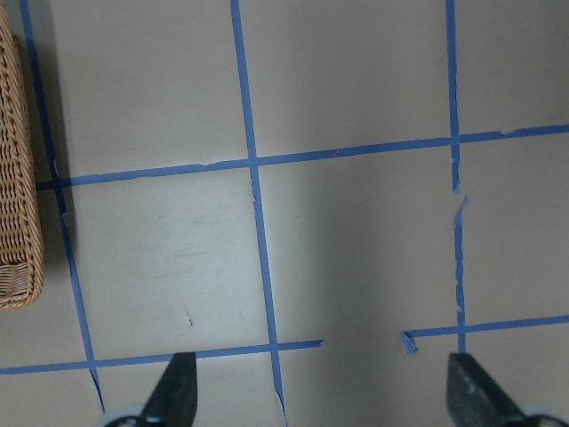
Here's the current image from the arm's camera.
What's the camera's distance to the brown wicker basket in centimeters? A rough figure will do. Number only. 51
